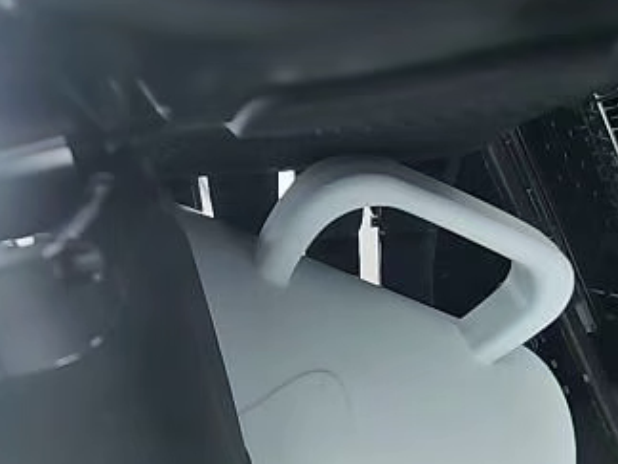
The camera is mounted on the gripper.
Does the spot at (157, 146) appear closer to the camera than the spot at (416, 161) in this picture? Format: JSON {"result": true}
Does the spot at (260, 327) appear closer to the camera than the spot at (98, 447) in this picture? Format: JSON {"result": false}
Does the spot at (184, 352) appear closer to the camera than the spot at (527, 323) in this picture? Format: JSON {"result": true}
Please tell me the depth of the spot at (485, 306) as seen from the camera. Give it in m. A rough figure will do. Format: JSON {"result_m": 0.11}
How long would a straight line from the spot at (184, 352) to the spot at (485, 306) be? Give it in m. A rough figure will do. Format: JSON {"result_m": 0.06}
I want to know how far the spot at (98, 447) is from the spot at (527, 323). Give it in m. A rough figure will do. Format: JSON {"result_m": 0.08}
